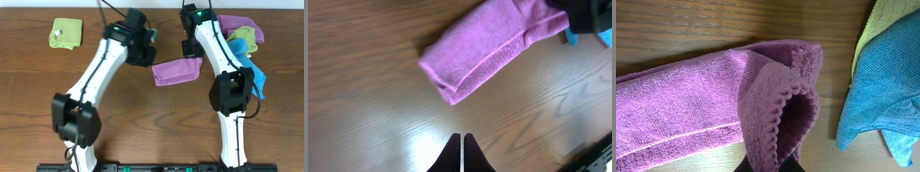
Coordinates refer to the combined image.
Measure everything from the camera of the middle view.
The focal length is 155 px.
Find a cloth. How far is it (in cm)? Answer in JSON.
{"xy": [492, 48], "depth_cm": 25.5}
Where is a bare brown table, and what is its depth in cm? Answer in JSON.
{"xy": [364, 95], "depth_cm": 21.1}
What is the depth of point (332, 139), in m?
0.205
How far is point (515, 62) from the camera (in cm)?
29.1
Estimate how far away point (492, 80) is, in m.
0.280
